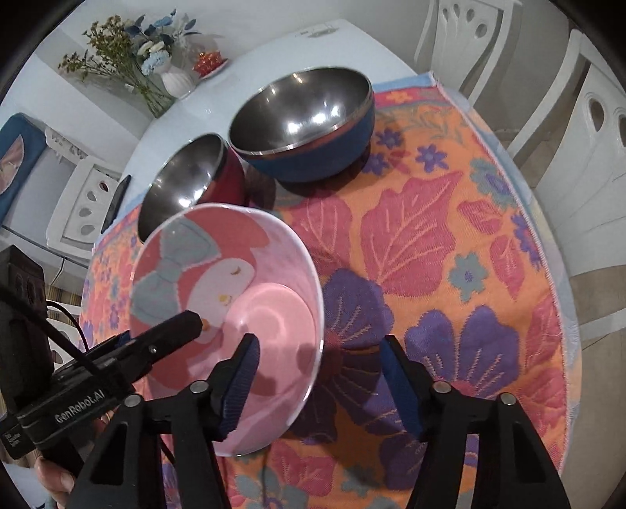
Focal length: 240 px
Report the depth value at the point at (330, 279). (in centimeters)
16.5 centimeters.
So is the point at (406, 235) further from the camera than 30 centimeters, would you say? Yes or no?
No.
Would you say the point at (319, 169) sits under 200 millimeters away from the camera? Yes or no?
Yes.
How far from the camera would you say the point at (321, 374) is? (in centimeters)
14.7 centimeters.
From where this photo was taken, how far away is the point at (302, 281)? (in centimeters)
14.6 centimeters.
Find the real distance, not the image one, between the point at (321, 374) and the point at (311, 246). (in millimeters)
91 millimeters.
